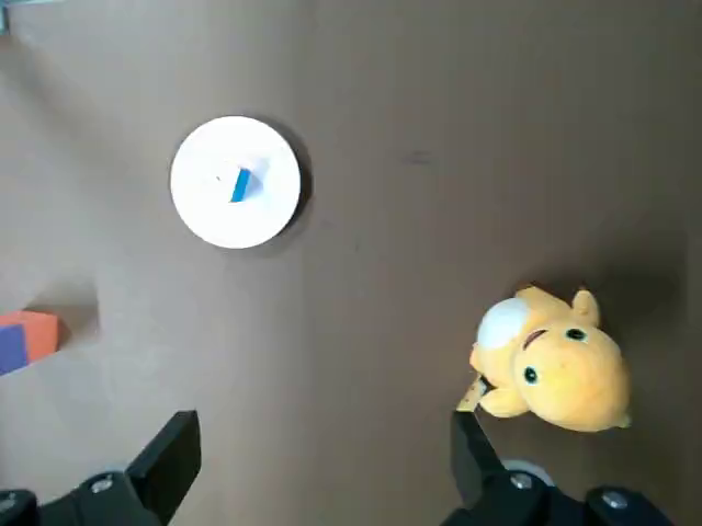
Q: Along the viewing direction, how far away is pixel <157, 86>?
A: Around 0.608 meters.
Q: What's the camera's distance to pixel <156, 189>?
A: Estimated at 0.622 meters.
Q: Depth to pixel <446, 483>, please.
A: Roughly 0.646 meters.
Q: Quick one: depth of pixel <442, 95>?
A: Maybe 0.595 meters.
